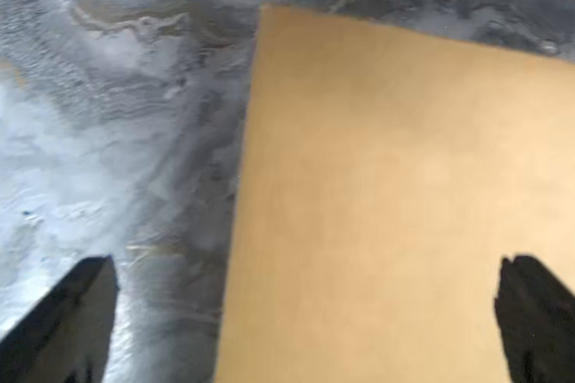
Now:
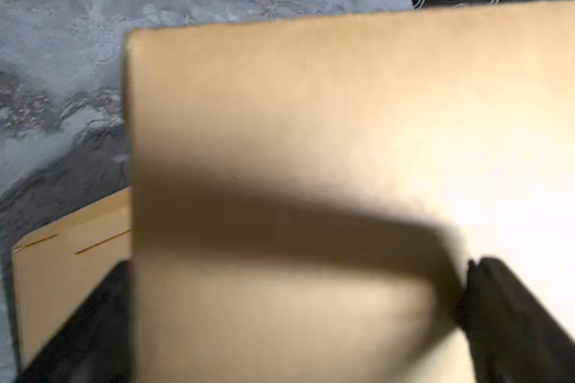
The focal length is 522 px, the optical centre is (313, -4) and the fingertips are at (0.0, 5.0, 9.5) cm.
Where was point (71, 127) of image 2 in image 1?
[477, 20]
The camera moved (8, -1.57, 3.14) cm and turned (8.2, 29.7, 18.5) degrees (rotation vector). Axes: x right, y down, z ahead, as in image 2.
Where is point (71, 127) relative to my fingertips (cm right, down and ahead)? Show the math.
In image 1: (477, 20)
Lens distortion: small
Corrected for the turn = (477, 20) rotated by (-8.2, -29.7, -18.5) degrees = (216, 86)
Disparity in x = 216 − 71 = 145 px
Pixels from centre = 216 − 313 = -97 px
Depth = (focal length × move right − pixels from centre × move ahead) ÷ disparity = (522 × 8 − (-97) × 3.14) ÷ 145 = (4176 − (-304.58)) ÷ 145 = 4480.58 ÷ 145 = 30.9 cm
Right of the camera ≈ -14.3 cm
Down from the camera ≈ 7.3 cm
From the fingertips = (right, down, depth) − fingertips = (-14.3, 7.3, 30.9) − (0.0, 5.0, 9.5) = (-14.3, 2.3, 21.4) cm
If I closed now, would that point be between the fingertips? no
